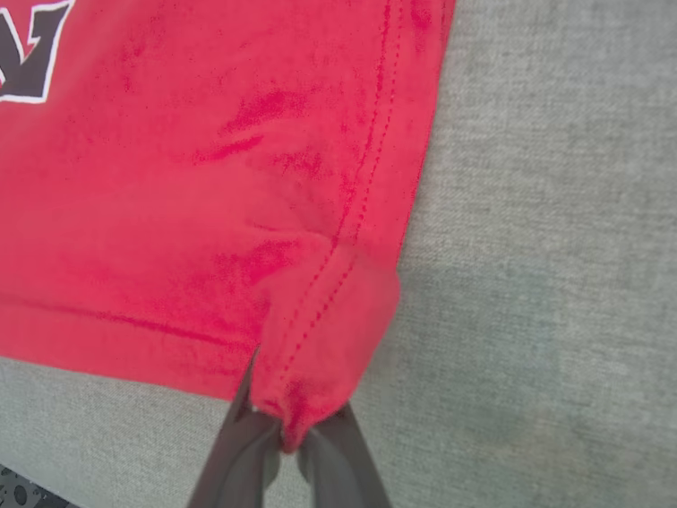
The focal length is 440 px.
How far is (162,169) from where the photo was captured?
138mm

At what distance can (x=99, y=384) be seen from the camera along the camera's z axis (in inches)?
6.01

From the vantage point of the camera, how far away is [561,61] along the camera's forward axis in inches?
4.67

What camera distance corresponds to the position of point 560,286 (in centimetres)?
11.5

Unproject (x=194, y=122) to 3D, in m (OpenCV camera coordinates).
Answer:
(-0.045, -0.041, 0.137)

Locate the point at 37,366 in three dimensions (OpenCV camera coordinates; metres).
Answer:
(-0.124, 0.046, 0.163)

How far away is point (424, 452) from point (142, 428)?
0.099 m

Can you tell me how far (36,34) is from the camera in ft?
0.535

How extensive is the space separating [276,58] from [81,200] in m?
0.081

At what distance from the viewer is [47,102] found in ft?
0.505

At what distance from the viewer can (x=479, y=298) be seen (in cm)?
12.0

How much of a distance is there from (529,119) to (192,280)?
100 millimetres

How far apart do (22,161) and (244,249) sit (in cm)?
10.5

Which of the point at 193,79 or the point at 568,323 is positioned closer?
the point at 568,323

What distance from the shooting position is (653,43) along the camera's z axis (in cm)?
11.3

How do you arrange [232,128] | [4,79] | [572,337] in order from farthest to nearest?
[4,79] > [232,128] > [572,337]

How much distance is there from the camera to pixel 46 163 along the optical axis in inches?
6.00

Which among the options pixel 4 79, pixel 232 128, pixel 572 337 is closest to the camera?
pixel 572 337

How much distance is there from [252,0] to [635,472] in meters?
0.160

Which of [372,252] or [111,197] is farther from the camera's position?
[111,197]

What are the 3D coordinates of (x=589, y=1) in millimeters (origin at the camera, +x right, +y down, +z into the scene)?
(59, -59, 118)

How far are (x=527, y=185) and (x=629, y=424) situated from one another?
6.2 cm
